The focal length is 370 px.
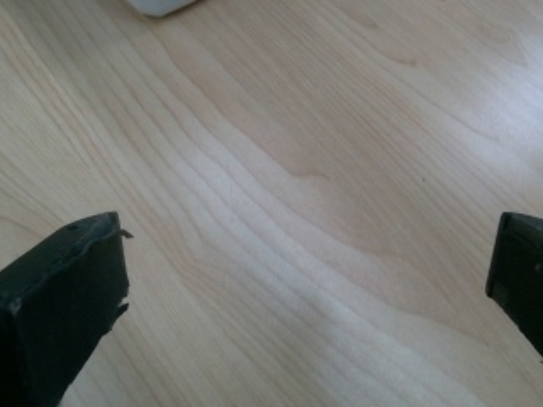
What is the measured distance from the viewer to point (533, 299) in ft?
0.246

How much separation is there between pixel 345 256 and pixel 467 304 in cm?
6.3

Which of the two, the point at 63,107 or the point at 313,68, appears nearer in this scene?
the point at 63,107

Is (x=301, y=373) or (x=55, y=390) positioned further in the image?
(x=301, y=373)

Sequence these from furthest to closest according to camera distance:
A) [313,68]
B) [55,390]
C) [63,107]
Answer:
[313,68], [63,107], [55,390]

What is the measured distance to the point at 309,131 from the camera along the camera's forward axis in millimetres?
192

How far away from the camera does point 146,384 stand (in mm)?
144

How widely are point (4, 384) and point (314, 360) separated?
12.1cm

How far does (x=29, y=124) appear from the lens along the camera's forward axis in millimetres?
173

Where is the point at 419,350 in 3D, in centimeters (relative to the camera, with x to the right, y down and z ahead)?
(6.6, 6.5, 16.3)

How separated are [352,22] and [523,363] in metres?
0.202

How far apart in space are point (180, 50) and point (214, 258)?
0.376 ft

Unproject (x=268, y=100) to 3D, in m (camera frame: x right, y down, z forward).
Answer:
(-0.001, -0.054, 0.195)

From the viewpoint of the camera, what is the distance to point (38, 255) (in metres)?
0.069

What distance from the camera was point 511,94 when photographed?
0.220 meters

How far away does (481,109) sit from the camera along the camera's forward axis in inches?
8.37

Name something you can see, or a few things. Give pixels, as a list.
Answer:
- box [158, 5]

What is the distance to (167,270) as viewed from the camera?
15.9cm
